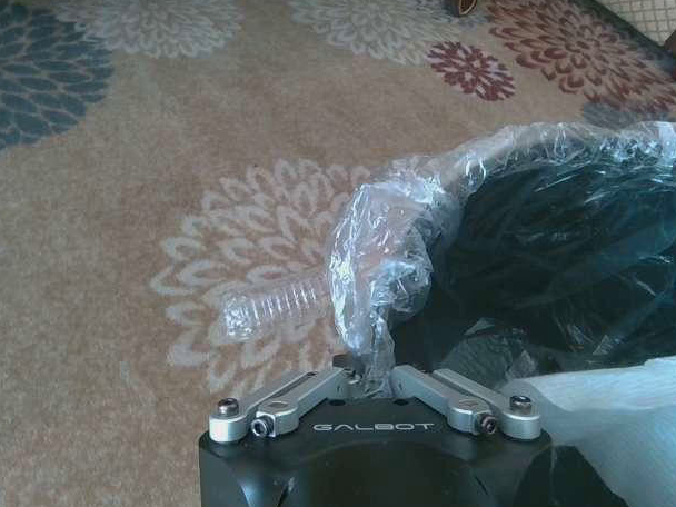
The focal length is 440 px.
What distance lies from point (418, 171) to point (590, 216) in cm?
10.5

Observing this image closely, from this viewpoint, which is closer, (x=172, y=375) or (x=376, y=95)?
(x=172, y=375)

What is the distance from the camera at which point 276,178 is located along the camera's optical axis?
2.245 feet

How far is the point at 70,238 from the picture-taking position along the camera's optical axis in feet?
1.796

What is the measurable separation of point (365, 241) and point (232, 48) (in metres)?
0.800

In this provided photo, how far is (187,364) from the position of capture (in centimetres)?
49.5

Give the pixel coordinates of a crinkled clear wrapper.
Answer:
(374,249)

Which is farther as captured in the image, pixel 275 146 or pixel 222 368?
pixel 275 146

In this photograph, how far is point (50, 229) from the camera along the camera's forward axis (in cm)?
54.8

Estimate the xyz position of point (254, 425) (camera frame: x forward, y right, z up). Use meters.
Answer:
(0.133, -0.026, -0.053)

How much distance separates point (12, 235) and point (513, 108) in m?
0.937

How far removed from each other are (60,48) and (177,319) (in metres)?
0.551

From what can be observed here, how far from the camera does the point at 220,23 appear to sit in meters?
0.880

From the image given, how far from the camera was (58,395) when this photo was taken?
17.57 inches

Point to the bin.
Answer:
[568,244]

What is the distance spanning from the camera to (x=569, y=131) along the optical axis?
195mm

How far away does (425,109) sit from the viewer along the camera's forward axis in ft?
2.883

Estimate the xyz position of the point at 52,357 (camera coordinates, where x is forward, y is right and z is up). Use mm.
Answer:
(466, -308, -112)

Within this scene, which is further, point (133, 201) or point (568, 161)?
point (133, 201)
